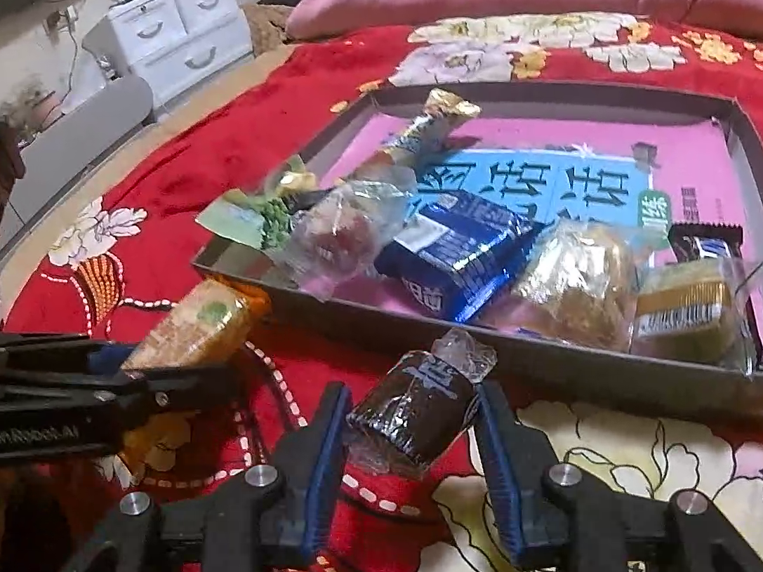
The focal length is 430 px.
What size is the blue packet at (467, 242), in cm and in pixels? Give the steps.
Real span: about 5.9 cm
Endpoints: (418, 302), (499, 204)
Span in the image = sqrt((499 - 418)^2 + (302 - 204)^2) = 127 px
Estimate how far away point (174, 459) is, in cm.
16.9
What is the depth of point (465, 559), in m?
0.12
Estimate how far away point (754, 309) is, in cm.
14.6
